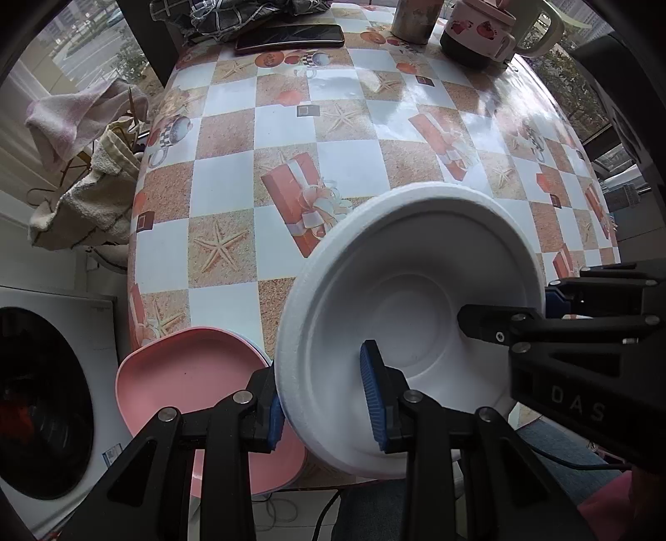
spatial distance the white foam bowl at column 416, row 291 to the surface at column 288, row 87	28.1 centimeters
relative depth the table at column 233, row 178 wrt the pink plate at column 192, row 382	4.5 centimeters
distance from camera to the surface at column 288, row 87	24.1 centimeters
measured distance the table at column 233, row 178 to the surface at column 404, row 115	20.6 centimeters
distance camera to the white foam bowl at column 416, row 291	13.4 centimeters
